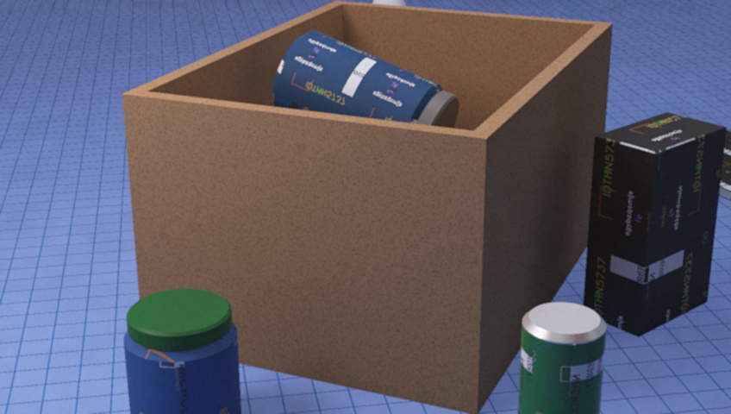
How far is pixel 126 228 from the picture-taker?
48.80 inches

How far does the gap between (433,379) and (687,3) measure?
1639 millimetres

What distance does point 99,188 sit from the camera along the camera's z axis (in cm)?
135.3

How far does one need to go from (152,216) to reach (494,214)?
284 mm

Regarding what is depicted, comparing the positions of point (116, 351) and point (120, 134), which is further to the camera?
point (120, 134)

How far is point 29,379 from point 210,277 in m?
0.167

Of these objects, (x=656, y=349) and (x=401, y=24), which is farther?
(x=401, y=24)

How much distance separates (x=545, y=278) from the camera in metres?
1.031

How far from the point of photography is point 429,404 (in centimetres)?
89.9

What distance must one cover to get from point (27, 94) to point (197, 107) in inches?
36.29

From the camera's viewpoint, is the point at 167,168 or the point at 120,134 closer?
the point at 167,168

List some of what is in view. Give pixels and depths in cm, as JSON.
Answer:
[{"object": "jar", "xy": [182, 354], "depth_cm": 80.3}]

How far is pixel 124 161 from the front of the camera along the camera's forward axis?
1.442 metres

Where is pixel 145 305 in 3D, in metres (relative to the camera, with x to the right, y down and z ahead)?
(-0.158, 0.071, 0.837)

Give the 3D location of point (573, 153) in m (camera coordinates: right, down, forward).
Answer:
(0.190, -0.049, 1.067)

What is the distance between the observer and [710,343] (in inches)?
38.98

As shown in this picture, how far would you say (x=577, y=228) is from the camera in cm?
113.1

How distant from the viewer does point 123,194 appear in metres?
1.334
